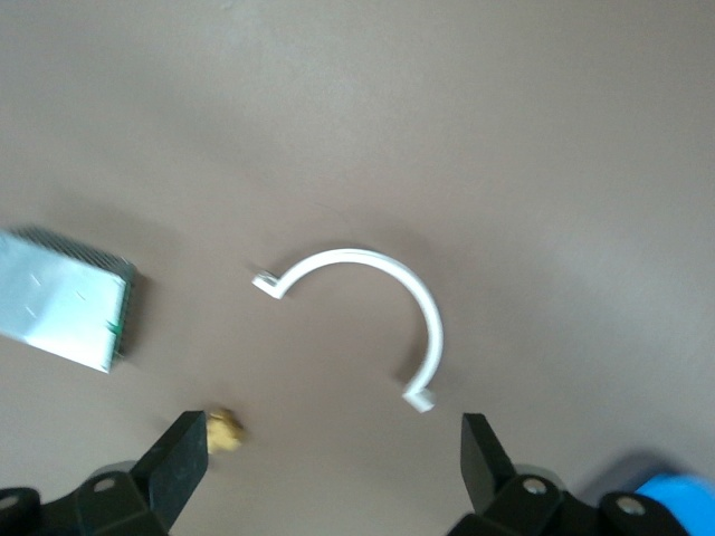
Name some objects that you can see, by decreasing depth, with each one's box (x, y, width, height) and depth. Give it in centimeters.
small brass part: [207, 409, 39, 45], 43.3 cm
blue round object: [637, 475, 78, 61], 42.5 cm
white curved plastic part: [252, 249, 192, 163], 39.7 cm
silver metal box: [0, 228, 136, 144], 39.1 cm

